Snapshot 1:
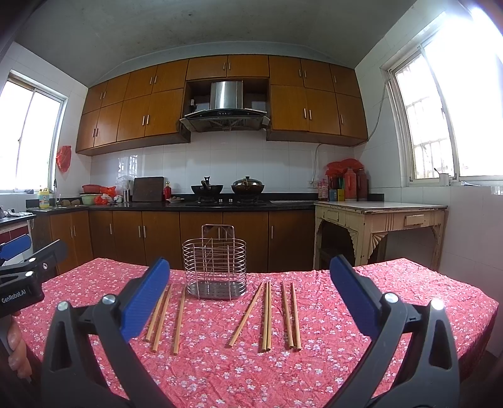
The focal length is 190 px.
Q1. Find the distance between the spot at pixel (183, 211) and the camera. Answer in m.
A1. 1.56 m

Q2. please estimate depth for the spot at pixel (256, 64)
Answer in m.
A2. 1.68 m

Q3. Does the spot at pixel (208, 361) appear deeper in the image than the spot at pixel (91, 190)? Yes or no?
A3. no

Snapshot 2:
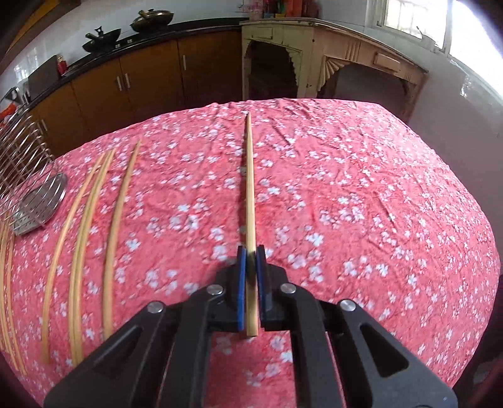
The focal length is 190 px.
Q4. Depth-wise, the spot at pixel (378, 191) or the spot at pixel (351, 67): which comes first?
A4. the spot at pixel (378, 191)

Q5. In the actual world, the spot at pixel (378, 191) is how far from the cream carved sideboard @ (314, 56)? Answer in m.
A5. 0.50 m

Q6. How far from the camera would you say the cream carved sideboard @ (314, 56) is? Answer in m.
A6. 0.43 m

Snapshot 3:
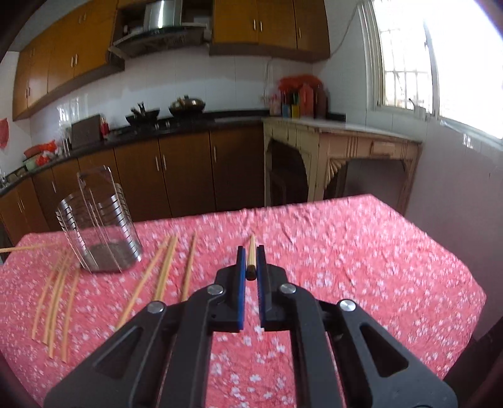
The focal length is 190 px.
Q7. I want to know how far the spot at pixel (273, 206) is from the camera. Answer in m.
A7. 1.42 m

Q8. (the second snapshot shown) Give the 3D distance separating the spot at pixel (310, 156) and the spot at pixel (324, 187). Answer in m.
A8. 0.05 m

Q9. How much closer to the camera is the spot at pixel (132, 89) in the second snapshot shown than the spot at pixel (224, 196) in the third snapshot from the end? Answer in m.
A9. 1.00 m

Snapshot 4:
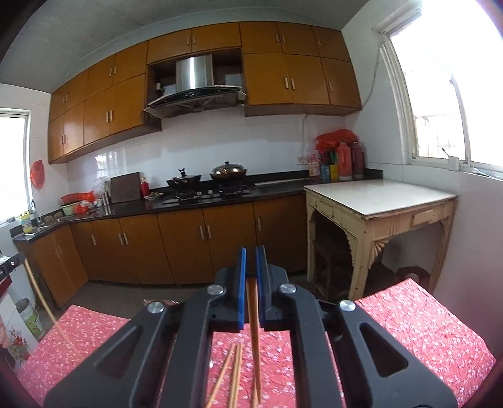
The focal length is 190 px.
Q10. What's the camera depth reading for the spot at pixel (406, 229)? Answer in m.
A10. 0.64 m

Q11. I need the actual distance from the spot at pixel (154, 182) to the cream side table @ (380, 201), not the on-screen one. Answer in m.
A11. 1.96 m

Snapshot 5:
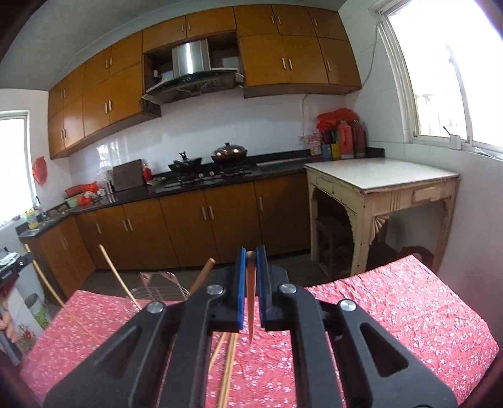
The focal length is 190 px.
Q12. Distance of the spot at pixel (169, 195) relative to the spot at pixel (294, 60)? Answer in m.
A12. 1.52 m

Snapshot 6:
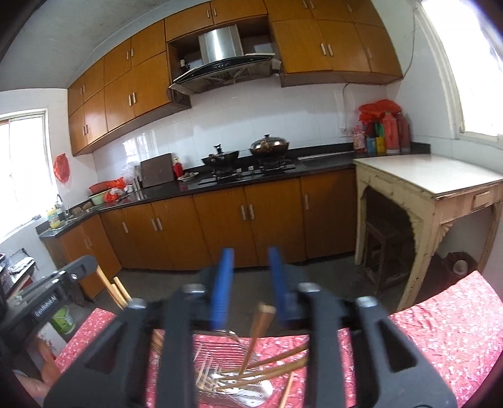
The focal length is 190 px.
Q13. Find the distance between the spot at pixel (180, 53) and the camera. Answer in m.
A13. 1.35 m

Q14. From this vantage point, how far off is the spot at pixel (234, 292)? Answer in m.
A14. 1.30 m

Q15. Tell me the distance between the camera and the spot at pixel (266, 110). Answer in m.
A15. 1.60 m

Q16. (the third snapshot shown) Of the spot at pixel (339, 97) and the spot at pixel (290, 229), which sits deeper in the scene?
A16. the spot at pixel (339, 97)

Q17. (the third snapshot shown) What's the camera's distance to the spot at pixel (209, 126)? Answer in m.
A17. 1.26 m

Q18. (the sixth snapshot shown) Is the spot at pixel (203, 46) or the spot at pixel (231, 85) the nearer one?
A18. the spot at pixel (203, 46)

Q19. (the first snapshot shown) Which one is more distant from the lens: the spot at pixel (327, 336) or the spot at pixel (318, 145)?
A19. the spot at pixel (318, 145)

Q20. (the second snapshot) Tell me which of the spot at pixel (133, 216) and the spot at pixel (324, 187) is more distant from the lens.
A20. the spot at pixel (324, 187)

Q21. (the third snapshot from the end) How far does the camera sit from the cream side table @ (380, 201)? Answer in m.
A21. 0.74 m

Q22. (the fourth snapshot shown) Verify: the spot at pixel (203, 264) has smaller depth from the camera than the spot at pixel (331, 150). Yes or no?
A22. yes

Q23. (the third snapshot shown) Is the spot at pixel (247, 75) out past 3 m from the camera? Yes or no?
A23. no

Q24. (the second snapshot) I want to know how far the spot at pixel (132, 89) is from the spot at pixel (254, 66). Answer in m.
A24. 0.79 m

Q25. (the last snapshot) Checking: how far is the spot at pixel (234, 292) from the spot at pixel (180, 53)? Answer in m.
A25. 2.18 m

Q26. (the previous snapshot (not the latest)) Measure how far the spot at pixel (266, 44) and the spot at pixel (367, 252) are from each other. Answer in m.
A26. 1.70 m

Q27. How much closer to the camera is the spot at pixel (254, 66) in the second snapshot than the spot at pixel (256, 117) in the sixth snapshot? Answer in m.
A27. 0.63 m

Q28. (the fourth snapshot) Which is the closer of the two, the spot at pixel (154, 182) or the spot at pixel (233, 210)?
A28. the spot at pixel (233, 210)

